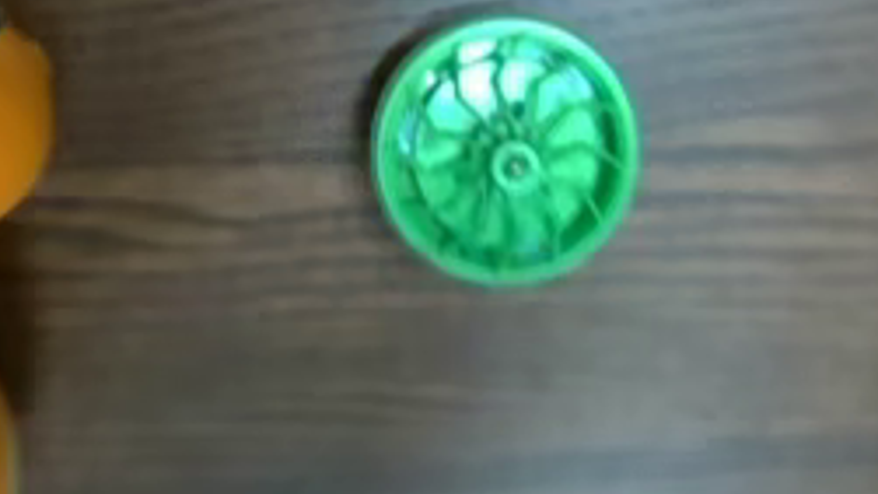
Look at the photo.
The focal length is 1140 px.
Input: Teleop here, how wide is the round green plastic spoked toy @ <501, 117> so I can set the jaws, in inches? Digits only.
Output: 2.0
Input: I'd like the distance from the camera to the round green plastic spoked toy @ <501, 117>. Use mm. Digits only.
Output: 214
